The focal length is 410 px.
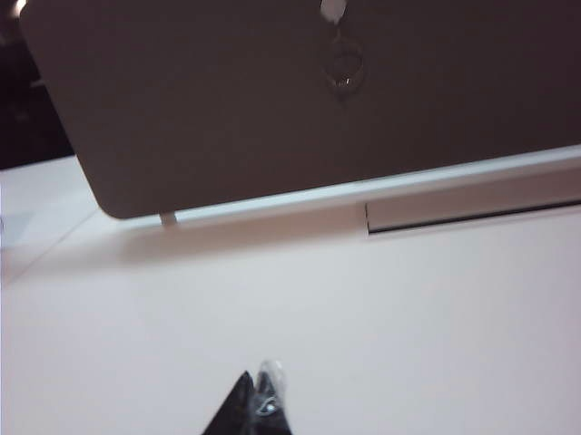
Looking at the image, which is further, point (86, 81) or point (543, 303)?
point (86, 81)

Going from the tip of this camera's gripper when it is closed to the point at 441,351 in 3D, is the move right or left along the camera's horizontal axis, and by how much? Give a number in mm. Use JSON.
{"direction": "right", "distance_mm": 121}

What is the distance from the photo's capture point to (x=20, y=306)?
0.526 m

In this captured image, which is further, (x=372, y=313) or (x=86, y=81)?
(x=86, y=81)

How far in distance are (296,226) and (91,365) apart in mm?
291

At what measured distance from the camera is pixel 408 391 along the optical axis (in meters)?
0.292

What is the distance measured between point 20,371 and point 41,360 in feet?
0.065

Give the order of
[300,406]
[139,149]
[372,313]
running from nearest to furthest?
1. [300,406]
2. [372,313]
3. [139,149]

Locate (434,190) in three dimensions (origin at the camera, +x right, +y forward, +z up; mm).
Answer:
(192, 574, 35)

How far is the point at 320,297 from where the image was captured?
411 mm

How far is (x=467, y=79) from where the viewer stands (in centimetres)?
52.1

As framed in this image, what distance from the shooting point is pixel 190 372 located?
356 millimetres

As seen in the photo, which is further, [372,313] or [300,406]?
[372,313]

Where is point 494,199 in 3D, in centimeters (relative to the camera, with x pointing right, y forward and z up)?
(24.6, 51.3, 2.0)

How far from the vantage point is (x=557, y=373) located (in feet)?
0.915

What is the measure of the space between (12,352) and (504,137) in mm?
638

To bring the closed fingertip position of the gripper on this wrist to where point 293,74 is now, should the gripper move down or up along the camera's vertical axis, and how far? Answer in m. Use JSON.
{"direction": "up", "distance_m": 0.222}

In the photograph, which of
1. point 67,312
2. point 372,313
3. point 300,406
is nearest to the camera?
point 300,406

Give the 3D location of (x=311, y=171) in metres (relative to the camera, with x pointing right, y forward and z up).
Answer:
(0.023, 0.597, 0.065)

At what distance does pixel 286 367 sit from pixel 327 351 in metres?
0.036

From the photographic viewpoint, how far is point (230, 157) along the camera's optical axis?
1.966ft

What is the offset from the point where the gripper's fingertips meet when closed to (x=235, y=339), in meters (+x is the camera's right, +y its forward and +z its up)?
(-0.047, 0.286, -0.077)

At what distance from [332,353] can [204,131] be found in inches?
14.75

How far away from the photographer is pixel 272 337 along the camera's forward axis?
0.373 meters

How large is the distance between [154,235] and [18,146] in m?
1.489

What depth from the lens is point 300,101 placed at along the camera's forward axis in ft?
1.818

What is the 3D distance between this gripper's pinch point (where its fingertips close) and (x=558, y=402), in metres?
0.252
